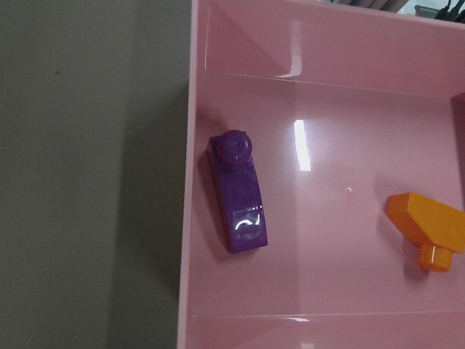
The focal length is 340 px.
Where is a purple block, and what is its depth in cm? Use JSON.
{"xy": [229, 149], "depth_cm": 25.5}
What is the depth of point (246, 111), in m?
0.323
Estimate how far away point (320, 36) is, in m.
0.273
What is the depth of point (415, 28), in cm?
26.0
